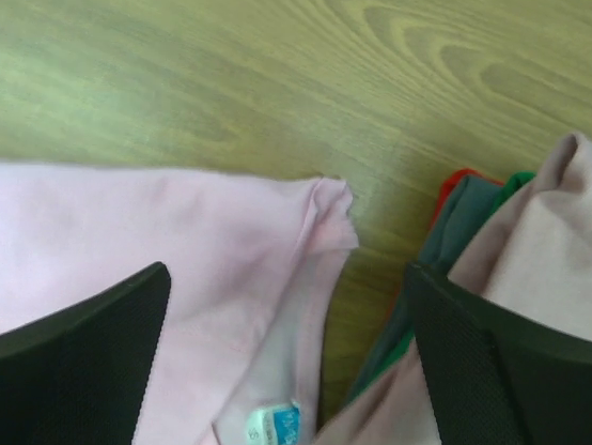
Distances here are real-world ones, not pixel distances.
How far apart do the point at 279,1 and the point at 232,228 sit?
10.5 cm

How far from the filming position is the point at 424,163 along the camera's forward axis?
0.206 meters

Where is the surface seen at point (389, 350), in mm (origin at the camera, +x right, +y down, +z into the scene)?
(42, 57, 186)

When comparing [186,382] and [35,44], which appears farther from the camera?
[186,382]

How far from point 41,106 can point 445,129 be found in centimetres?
18.7

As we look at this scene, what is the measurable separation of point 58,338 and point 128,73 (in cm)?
13.7

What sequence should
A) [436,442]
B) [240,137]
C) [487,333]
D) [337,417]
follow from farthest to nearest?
[240,137] → [337,417] → [436,442] → [487,333]

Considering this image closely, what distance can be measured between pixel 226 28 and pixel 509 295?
158 millimetres

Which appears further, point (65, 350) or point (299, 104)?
point (299, 104)

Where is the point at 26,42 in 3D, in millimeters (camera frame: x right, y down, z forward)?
(-116, -77, 178)

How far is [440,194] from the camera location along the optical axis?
0.208 meters

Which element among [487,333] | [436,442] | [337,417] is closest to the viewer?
[487,333]

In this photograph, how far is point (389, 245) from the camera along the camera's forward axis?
211 mm

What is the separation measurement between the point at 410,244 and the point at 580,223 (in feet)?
0.280

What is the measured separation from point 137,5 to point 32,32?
0.150 feet

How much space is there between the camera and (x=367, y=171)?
20.4 cm

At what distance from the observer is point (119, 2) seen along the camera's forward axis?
0.179 m

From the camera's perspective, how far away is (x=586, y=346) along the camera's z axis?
7.3 cm

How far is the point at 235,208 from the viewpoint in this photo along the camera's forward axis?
7.53 inches

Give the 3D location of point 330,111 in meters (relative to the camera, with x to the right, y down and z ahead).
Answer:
(0.016, -0.052, 0.197)

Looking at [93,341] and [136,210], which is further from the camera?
[136,210]

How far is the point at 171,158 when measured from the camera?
0.193 m

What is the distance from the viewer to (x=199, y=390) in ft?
0.689
